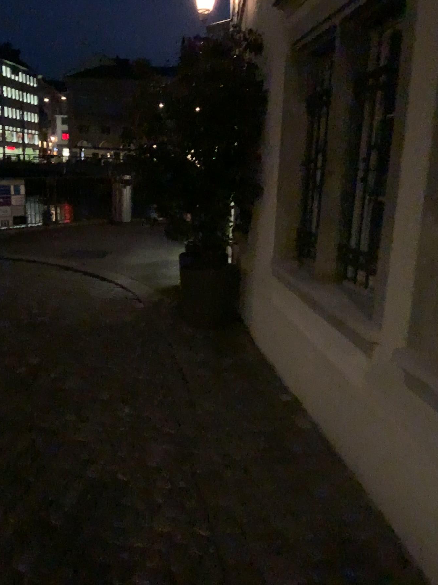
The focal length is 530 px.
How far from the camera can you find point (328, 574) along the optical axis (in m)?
1.80

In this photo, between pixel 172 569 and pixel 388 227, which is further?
pixel 388 227

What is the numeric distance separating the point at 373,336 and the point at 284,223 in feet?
6.00

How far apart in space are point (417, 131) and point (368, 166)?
0.71m

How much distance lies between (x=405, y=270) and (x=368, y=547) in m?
1.02

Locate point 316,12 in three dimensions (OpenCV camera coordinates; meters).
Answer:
(0.56, -1.60, 3.02)

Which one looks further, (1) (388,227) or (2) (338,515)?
(1) (388,227)

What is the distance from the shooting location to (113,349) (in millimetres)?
4078

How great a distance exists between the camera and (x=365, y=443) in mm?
2263

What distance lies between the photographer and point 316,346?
9.47 ft

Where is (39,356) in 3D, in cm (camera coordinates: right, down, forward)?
(-131, 47, 383)

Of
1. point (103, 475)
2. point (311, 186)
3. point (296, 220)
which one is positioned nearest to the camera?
point (103, 475)

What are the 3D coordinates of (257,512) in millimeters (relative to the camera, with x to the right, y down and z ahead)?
(155, 894, 2140)

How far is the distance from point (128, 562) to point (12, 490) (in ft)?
2.17

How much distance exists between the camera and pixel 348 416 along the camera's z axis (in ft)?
8.10

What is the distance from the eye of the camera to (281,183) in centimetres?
395

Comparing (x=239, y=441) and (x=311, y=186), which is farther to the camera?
(x=311, y=186)

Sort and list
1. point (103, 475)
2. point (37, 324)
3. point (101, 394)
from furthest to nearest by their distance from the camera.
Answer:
point (37, 324)
point (101, 394)
point (103, 475)

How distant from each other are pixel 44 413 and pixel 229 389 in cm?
116

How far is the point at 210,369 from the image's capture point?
12.3 ft

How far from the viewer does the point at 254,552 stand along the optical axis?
1911 millimetres

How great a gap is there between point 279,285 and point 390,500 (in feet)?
6.11

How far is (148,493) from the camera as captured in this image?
88.0 inches
